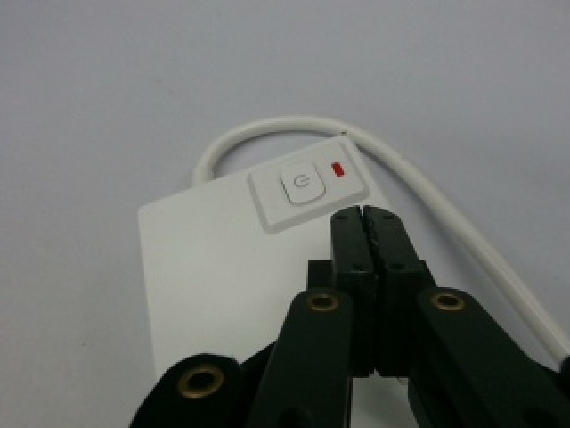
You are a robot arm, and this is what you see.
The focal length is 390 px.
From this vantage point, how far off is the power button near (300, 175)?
Its depth is about 139 millimetres.
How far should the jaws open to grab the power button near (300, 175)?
I'd put it at 13 millimetres.
